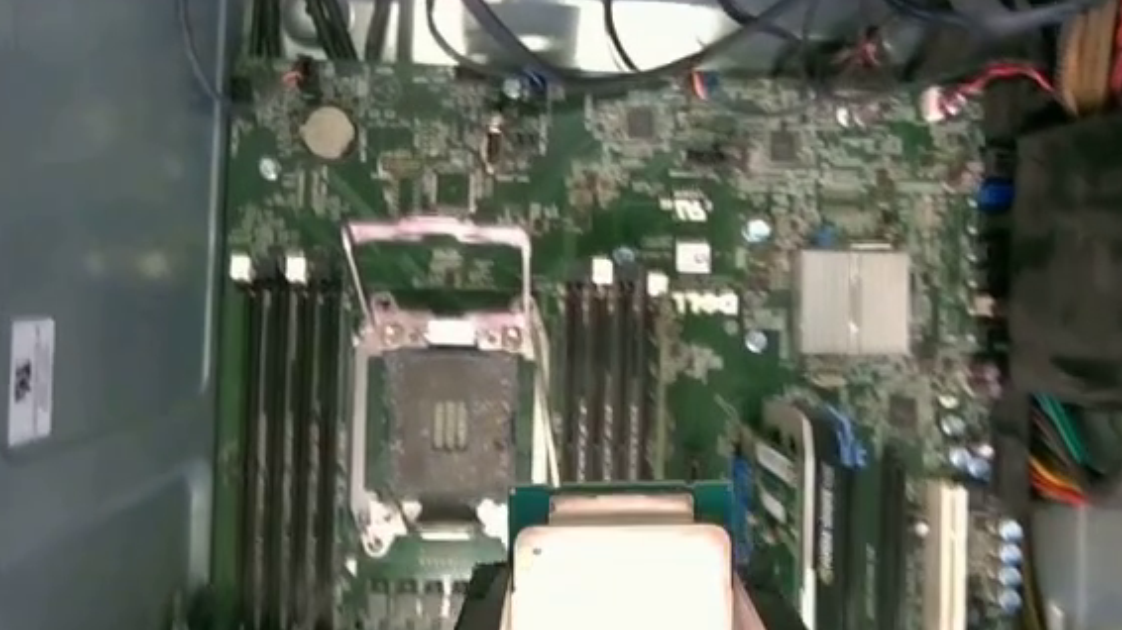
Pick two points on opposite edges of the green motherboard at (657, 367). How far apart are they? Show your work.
Real size ~ 30.4 cm
Edge pixels: (221, 367), (980, 367)
Size in pixels = 980 - 221 = 759 px
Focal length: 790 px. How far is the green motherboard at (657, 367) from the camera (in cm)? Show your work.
Depth = focal length * real size / size in pixels = 790 * 30.4 / 759 = 31.6 cm
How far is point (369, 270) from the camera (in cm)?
31.1
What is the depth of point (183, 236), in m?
0.279
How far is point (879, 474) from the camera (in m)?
0.317
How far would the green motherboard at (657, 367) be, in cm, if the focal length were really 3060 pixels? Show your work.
Depth = focal length * real size / size in pixels = 3060 * 30.4 / 759 = 122.6 cm
